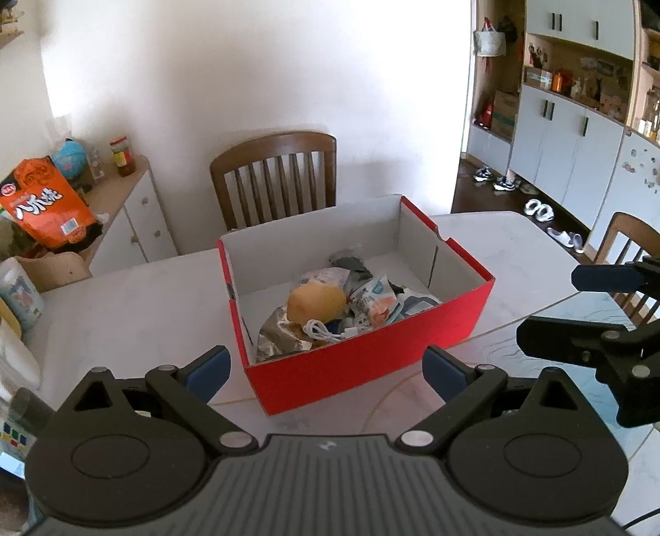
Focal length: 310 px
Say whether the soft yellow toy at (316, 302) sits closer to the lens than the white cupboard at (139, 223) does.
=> yes
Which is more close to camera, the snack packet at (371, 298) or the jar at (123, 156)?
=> the snack packet
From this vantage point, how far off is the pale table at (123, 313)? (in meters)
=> 0.438 meters
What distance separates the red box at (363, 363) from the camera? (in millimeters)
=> 304 millimeters
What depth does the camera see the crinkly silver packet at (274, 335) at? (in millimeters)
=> 350 millimeters
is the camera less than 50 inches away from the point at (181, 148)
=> yes
